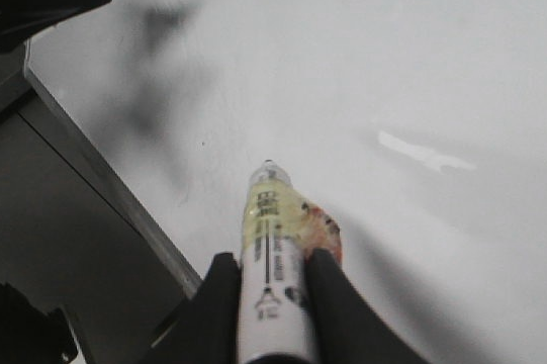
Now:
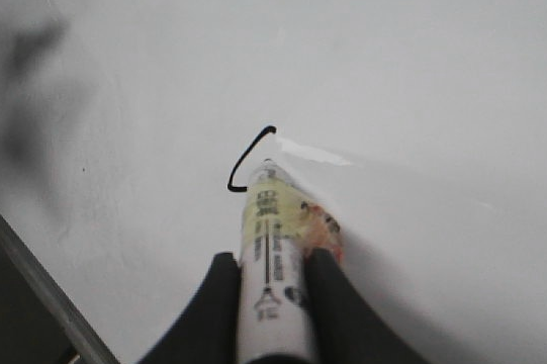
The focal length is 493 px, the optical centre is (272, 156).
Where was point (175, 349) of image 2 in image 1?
on the gripper
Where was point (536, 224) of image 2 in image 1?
out of view
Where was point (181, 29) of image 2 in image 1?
[305, 9]
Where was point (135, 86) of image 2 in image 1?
[257, 64]
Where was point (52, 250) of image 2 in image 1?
[171, 215]
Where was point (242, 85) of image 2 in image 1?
[364, 61]
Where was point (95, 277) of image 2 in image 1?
[211, 241]
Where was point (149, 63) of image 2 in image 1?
[271, 42]
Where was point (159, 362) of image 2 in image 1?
on the gripper
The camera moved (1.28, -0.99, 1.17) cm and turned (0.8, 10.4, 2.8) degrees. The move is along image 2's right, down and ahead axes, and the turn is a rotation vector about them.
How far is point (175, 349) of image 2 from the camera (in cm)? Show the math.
Same point in image 1: it moves with the camera, so can't triangulate
Depth ≈ 7.6 cm
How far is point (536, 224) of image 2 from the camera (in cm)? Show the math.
Same point in image 1: out of view, so can't triangulate
Depth ≈ 14.4 cm
